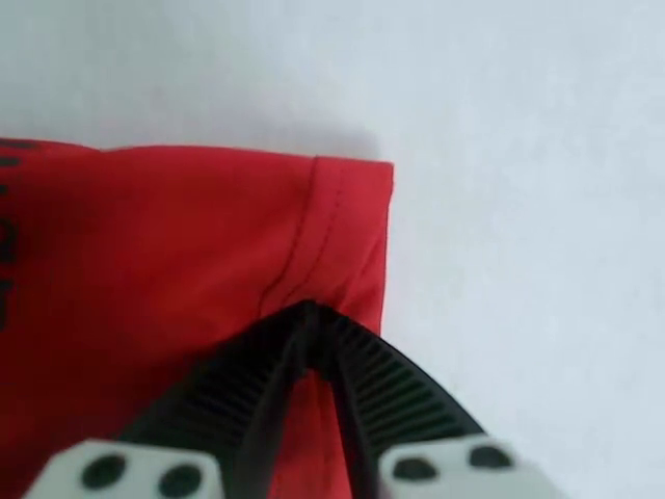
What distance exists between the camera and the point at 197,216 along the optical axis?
115 mm

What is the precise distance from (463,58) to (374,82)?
0.021m

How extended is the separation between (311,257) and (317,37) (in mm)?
51

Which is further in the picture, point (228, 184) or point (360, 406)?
point (228, 184)

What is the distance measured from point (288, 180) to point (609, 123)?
77 mm

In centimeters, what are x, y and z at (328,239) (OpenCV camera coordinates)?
(-0.3, -0.3, 11.6)

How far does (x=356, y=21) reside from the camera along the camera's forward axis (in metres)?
0.106

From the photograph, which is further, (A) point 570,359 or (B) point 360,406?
(A) point 570,359

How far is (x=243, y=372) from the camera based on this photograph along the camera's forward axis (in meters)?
0.100

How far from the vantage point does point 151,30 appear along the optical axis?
0.357 ft

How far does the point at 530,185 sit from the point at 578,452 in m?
0.079

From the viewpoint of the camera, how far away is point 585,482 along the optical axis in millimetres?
137

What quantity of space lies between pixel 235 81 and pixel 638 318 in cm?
11.8

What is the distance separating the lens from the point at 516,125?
0.363 ft

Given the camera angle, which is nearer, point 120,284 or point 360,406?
point 360,406

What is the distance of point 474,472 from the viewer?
72 mm

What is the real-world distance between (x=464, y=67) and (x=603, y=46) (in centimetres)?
3.1

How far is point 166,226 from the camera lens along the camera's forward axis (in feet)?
0.374

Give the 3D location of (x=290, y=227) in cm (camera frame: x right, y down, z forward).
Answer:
(-1.3, -0.6, 11.6)

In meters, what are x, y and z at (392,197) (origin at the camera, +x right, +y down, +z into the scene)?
(0.012, -0.013, 0.117)

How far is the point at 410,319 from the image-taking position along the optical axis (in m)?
0.125
